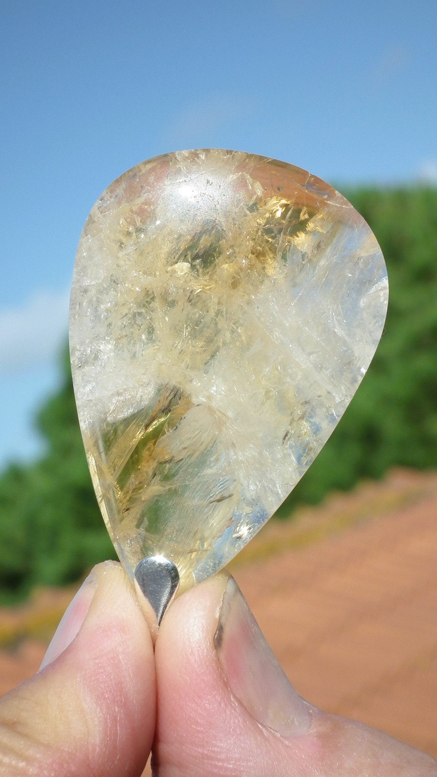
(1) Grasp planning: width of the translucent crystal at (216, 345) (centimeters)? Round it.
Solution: 3 centimetres.
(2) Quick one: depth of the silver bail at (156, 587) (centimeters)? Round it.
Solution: 11 centimetres.
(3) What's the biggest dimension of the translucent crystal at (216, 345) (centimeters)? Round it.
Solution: 5 centimetres.
